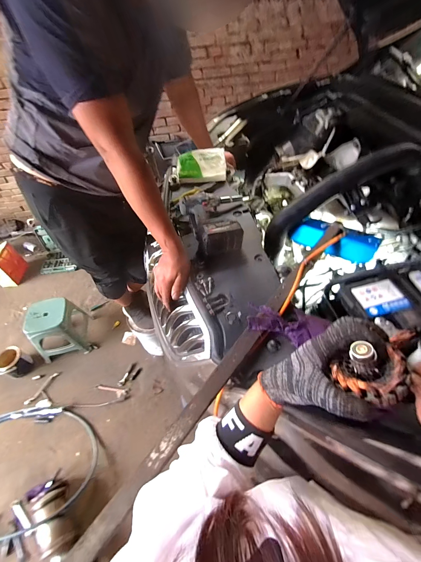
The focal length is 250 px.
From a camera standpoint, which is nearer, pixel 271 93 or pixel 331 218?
pixel 331 218

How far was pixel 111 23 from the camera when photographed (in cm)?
46.1

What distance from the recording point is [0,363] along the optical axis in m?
1.548

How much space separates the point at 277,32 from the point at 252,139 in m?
1.317

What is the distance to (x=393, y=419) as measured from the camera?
38.0 cm

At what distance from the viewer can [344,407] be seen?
26.0cm

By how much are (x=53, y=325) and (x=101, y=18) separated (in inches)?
60.25

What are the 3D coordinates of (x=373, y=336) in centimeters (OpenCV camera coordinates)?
(18.8, 6.4, 28.6)

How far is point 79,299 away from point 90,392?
819mm

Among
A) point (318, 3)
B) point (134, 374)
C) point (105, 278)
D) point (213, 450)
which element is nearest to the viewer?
point (213, 450)

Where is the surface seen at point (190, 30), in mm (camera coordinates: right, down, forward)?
(-147, -1813, 1802)

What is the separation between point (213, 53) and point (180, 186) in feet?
5.576

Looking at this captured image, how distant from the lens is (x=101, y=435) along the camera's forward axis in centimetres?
139.1

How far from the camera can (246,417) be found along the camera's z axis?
34.8cm

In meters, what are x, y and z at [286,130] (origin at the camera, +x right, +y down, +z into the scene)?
(0.392, -0.776, 1.280)

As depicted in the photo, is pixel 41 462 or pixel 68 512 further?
pixel 41 462

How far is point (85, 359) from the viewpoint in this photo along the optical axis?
1.699m

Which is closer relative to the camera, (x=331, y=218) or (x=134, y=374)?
(x=331, y=218)

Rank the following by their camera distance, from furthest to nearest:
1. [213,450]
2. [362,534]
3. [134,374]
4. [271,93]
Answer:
[134,374] > [271,93] > [213,450] > [362,534]

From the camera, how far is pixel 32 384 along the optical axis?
1.571 metres

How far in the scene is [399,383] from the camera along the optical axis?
0.256m

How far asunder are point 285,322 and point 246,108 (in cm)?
117.1

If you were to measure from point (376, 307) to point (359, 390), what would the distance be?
34.7 centimetres
